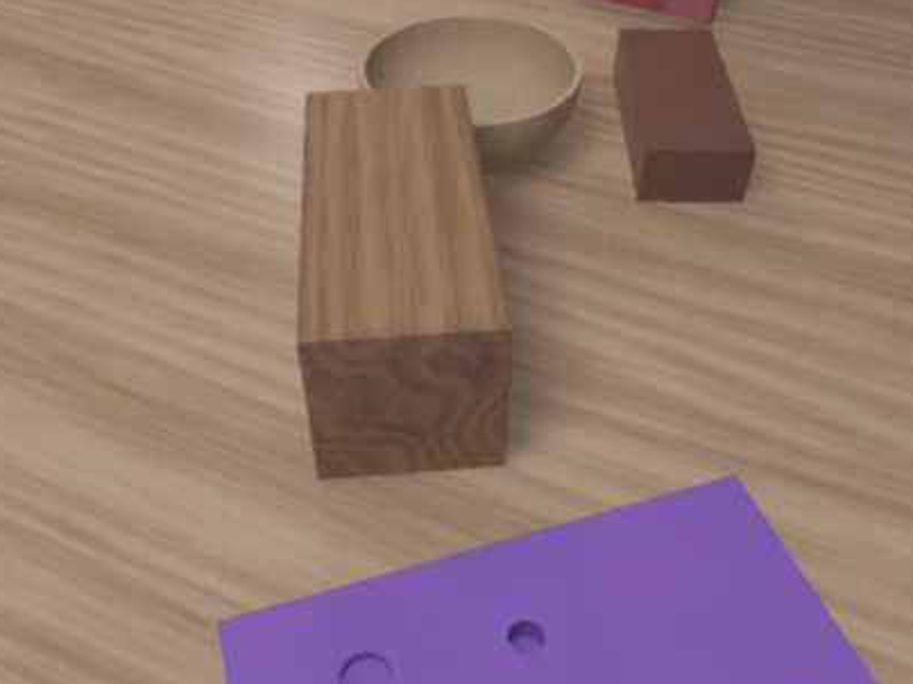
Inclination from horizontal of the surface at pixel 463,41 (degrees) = 79°
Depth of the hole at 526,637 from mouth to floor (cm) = 0.7 centimeters
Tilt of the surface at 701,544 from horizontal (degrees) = 0°
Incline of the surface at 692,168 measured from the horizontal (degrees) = 90°
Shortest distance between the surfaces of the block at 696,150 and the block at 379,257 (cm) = 6.2 centimeters
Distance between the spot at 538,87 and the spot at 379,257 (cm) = 16.2 centimeters
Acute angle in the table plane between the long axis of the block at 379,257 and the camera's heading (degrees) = 6°
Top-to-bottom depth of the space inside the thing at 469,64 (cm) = 2.8 centimeters
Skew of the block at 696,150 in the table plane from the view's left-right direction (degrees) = 89°
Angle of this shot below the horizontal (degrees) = 45°
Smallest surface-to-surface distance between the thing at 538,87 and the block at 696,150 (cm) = 2.0 centimeters
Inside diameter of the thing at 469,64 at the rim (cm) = 7.5 centimeters
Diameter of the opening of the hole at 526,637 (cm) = 0.8 centimeters
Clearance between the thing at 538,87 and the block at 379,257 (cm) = 0.7 centimeters
